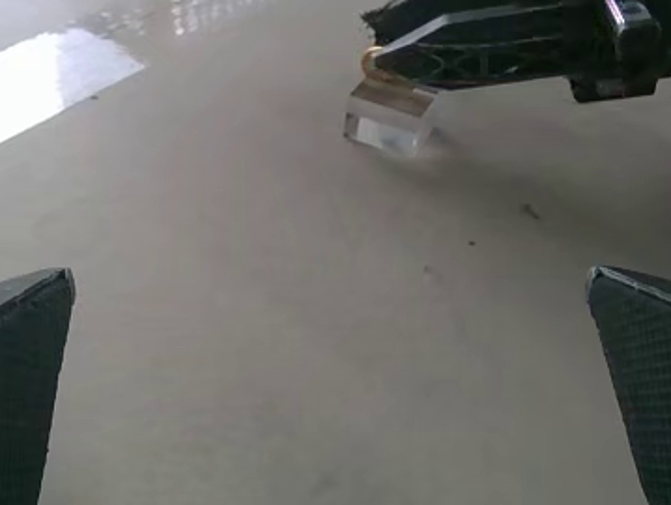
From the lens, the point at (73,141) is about 26 centimetres away.
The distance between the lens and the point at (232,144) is 27 centimetres.
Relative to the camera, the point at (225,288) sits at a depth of 22 centimetres.
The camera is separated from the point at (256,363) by 20 centimetres.
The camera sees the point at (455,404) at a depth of 19 centimetres.
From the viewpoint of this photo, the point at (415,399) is 19 centimetres away.
